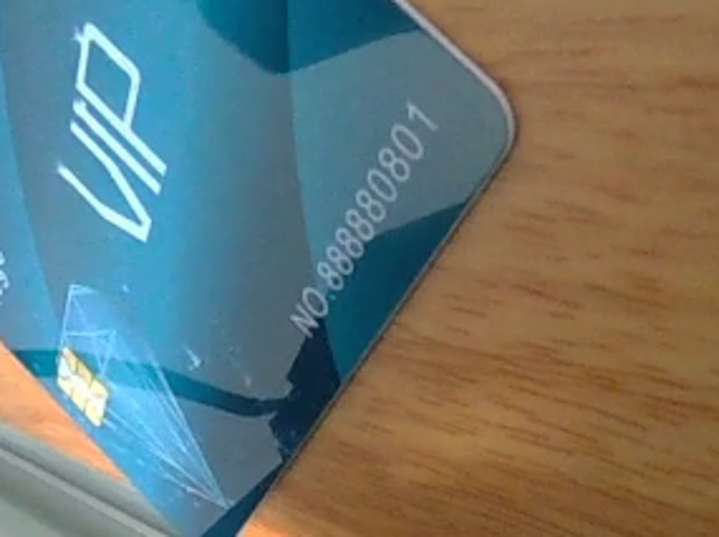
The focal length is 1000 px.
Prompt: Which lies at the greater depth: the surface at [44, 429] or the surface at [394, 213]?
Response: My answer is the surface at [44, 429].

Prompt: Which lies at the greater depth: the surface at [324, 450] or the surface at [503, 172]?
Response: My answer is the surface at [324, 450].

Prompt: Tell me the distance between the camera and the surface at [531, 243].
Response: The surface at [531, 243] sits about 0.063 meters away.

